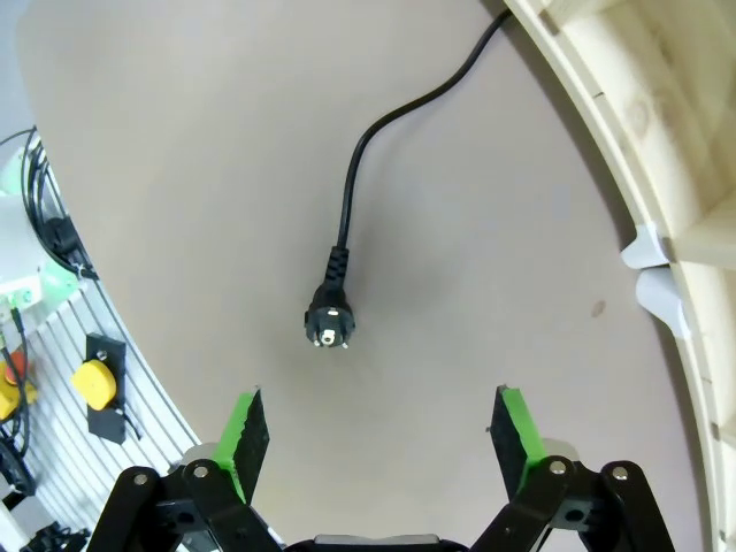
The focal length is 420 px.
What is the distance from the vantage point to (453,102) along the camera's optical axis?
29.6 centimetres

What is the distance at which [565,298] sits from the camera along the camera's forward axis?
1.036ft

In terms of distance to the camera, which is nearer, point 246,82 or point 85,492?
point 246,82

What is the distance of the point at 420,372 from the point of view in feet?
1.064

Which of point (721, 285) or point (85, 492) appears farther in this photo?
point (85, 492)

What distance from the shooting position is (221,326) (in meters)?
0.320

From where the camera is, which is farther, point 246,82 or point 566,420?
point 566,420

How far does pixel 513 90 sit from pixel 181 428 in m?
0.524

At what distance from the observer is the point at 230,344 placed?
0.322 meters

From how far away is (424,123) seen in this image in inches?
11.77

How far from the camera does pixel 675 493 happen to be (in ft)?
1.134

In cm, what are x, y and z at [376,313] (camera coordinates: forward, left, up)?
(31.8, -0.6, -2.1)

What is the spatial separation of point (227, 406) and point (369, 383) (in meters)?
0.123

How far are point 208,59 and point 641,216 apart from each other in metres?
0.360

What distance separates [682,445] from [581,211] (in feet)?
0.949

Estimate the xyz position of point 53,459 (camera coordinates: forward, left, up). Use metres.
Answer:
(0.494, 0.511, -0.282)

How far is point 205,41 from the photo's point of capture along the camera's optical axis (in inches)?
11.38

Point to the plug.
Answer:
(330, 323)
